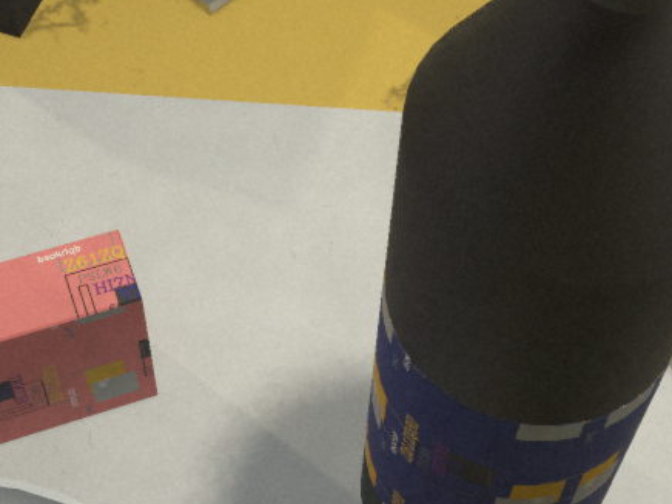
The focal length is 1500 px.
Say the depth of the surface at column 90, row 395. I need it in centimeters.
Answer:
56.2 centimeters
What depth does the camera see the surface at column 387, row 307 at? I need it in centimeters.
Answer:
42.7 centimeters
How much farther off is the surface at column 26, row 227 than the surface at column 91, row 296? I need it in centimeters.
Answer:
10.3 centimeters
